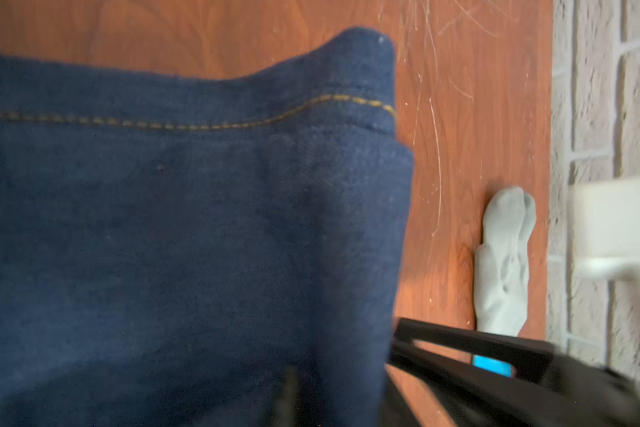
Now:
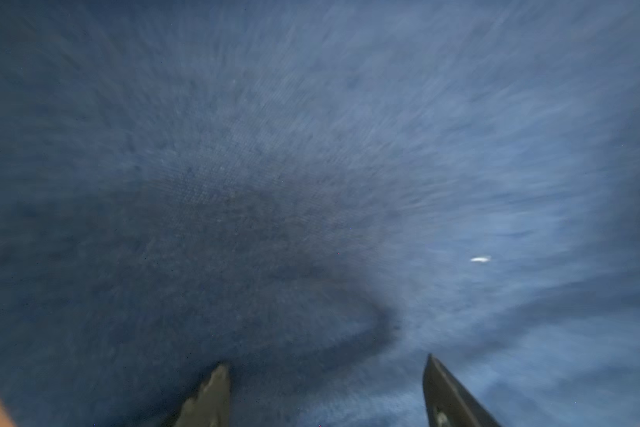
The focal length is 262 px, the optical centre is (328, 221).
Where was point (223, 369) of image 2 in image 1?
moved
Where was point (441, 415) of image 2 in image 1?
on the gripper
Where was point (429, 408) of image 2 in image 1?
on the gripper
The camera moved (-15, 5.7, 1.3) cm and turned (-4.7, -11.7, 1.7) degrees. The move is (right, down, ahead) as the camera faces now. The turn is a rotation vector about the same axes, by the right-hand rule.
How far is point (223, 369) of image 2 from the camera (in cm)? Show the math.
Match in image 1: it moved, so can't triangulate
Depth ≈ 8.7 cm
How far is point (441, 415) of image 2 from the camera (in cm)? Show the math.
Match in image 1: it moves with the camera, so can't triangulate
Depth ≈ 7.8 cm
